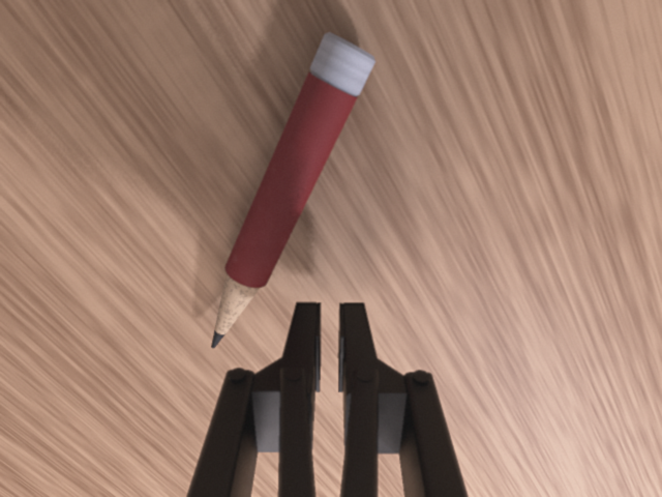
### Find the distance between the marker at [293, 172] and the camera.
0.13 m

### does the camera sit more than 0.1 m from point [108, 381]
yes

### Can you see whether point [644, 476] or point [270, 113] is farther from the camera?
point [644, 476]

### So how far away from us is point [511, 137] in this picture?
0.15 m

### From the camera, how far is point [39, 9]?
0.13 m

### Check whether the distance from the camera to point [4, 44] is below 0.06 m.
no

